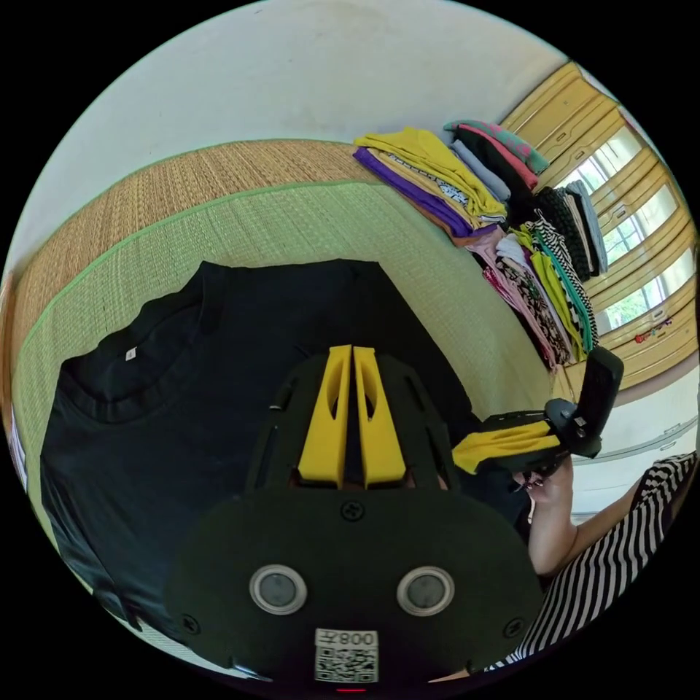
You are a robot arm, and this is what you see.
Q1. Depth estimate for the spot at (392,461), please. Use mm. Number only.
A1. 65

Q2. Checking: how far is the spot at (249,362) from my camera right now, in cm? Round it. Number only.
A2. 18

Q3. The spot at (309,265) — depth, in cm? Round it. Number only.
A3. 24

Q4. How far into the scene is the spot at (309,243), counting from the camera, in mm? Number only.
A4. 261

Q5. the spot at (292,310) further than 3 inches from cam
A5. yes

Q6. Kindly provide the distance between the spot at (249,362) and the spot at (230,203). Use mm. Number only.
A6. 258

